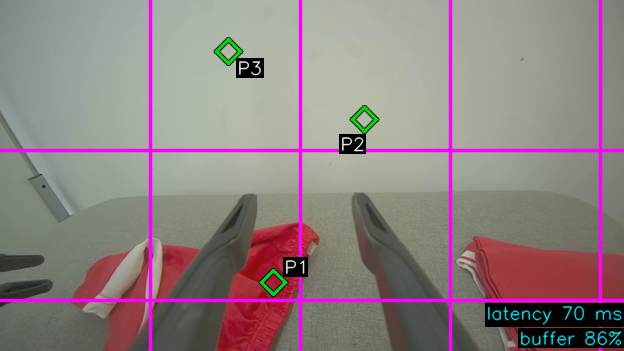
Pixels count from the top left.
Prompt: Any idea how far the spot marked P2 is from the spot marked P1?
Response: About 39.6 cm.

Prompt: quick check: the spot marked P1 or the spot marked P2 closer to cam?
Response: The spot marked P1 sits closer.

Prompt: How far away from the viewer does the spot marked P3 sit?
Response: Roughly 52.6 cm.

